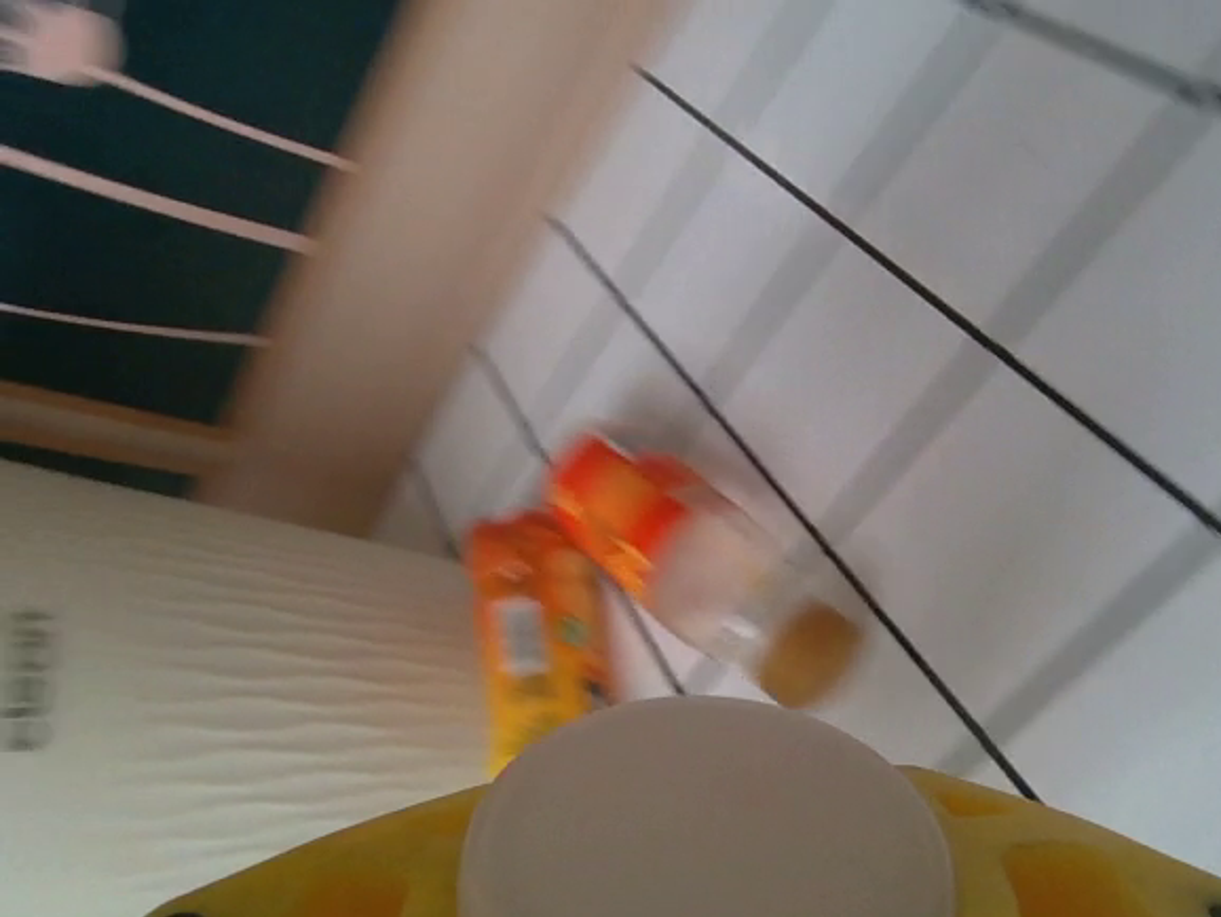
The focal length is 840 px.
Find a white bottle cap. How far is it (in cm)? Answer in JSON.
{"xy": [683, 854], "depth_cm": 6.9}
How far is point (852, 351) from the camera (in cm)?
35.0
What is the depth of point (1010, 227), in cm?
30.9
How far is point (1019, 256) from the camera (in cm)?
30.5
